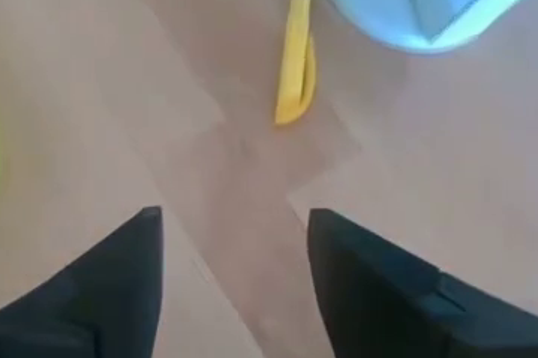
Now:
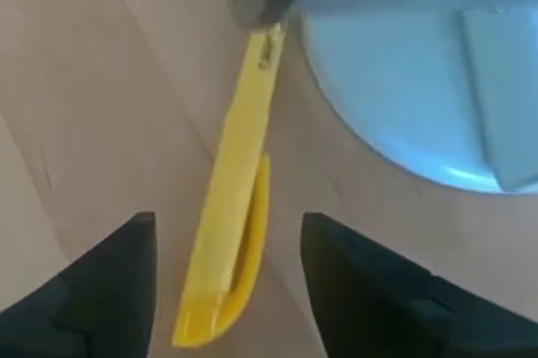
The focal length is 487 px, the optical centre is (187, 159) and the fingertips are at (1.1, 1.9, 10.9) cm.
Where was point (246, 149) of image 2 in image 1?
[301, 28]
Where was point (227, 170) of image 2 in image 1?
[292, 37]
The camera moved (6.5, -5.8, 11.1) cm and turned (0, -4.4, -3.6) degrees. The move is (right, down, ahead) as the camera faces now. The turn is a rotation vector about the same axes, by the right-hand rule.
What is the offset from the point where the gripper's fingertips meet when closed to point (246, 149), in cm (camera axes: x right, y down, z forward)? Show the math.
In image 1: (301, 28)
Lens distortion: small
Corrected for the turn = (301, 28) rotated by (0, 4.4, 3.6) degrees = (349, 34)
Parallax in y = 34 - 149 = -115 px
Pixels from centre = 34 - 159 = -125 px
Depth = (focal length × move down - pixels from centre × move ahead) / parallax = (487 × (-5.8) - (-125) × 11.1) / (-115) = (-2824.6 - (-1387.5)) / (-115) = -1437.1 / (-115) = 12.5 cm
Right of the camera = (x - centre x) × depth / focal length = (246 - 187) × 12.5 / 487 = 1.5 cm
Down from the camera = (y - centre y) × depth / focal length = (149 - 159) × 12.5 / 487 = -0.3 cm
From the fingertips = (right, down, depth) - fingertips = (1.5, -0.3, 12.5) - (1.1, 1.9, 10.9) = (0.4, -2.2, 1.6) cm
Between the fingers? no
